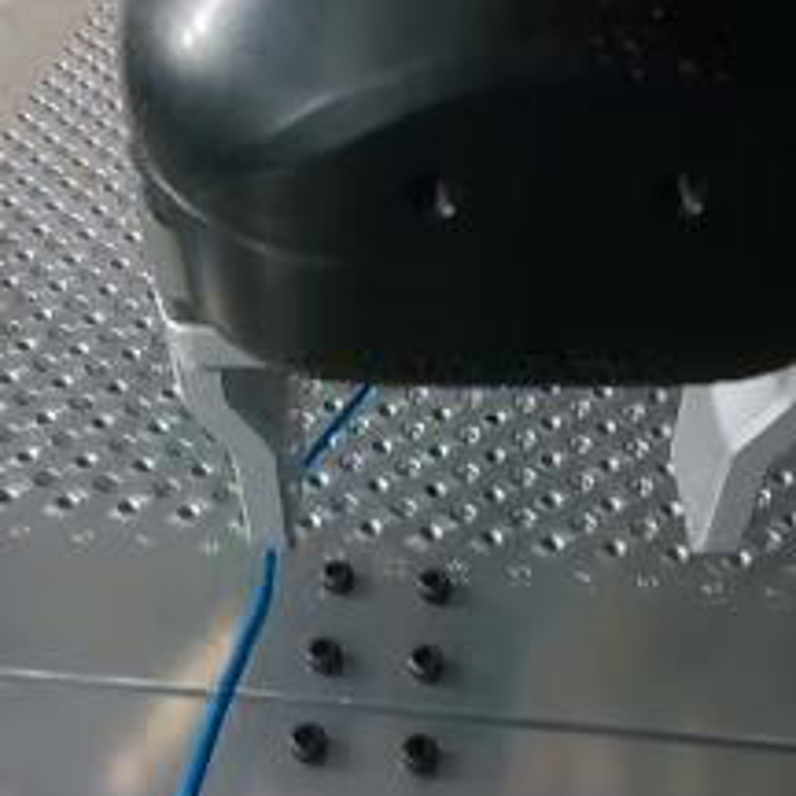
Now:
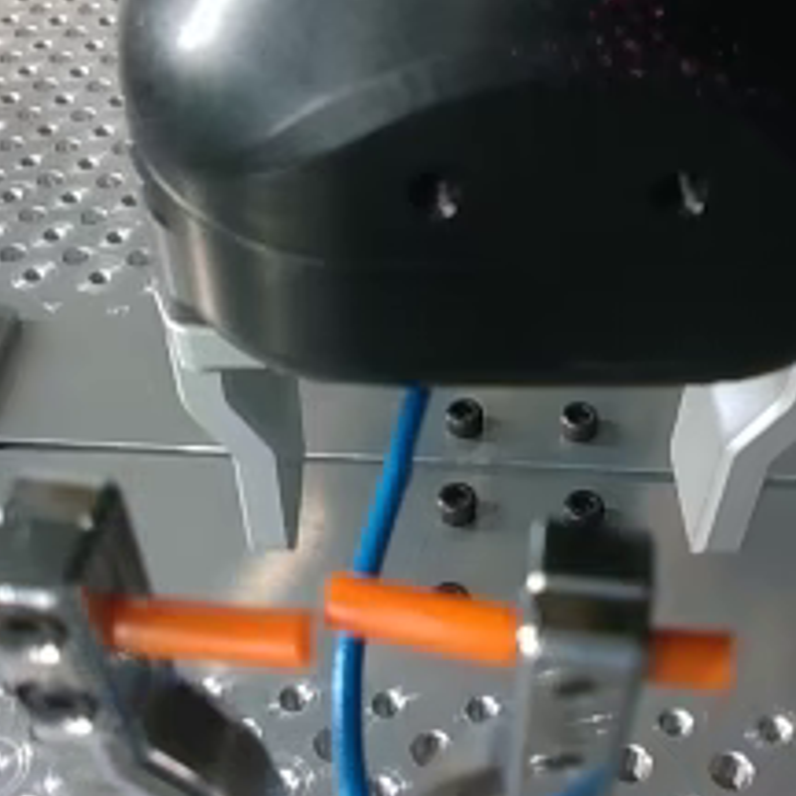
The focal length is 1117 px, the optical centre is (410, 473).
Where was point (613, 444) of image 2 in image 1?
[456, 684]
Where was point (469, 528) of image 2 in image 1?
[319, 765]
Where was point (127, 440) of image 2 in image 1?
[15, 666]
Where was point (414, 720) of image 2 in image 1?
out of view
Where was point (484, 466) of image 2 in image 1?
[337, 704]
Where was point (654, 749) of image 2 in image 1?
out of view
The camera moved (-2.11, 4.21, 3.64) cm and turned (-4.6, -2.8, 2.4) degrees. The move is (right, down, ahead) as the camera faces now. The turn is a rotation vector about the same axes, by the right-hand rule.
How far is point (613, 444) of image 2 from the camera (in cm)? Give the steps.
Match in image 1: (456, 684)
Lens distortion: small
Without the rotation = (456, 684) rotated by (4.6, 2.8, -2.4) degrees = (517, 590)
Disparity in y = 590 - 444 = 146 px
Pixels from centre = 590 - 473 = 117 px
Depth = (focal length · move down - pixels from centre · move ahead) / disparity = (1117 · 4.21 - 117 · 3.64) / 146 = (4702.57 - 425.88) / 146 = 4276.69 / 146 = 29.3 cm
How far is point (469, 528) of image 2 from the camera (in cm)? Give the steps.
Match in image 1: (319, 765)
Lens distortion: small
Without the rotation = (319, 765) rotated by (4.6, 2.8, -2.4) degrees = (385, 673)
Disparity in y = 673 - 528 = 145 px
Pixels from centre = 673 - 473 = 200 px
Depth = (focal length · move down - pixels from centre · move ahead) / disparity = (1117 · 4.21 - 200 · 3.64) / 145 = (4702.57 - 728) / 145 = 3974.57 / 145 = 27.4 cm
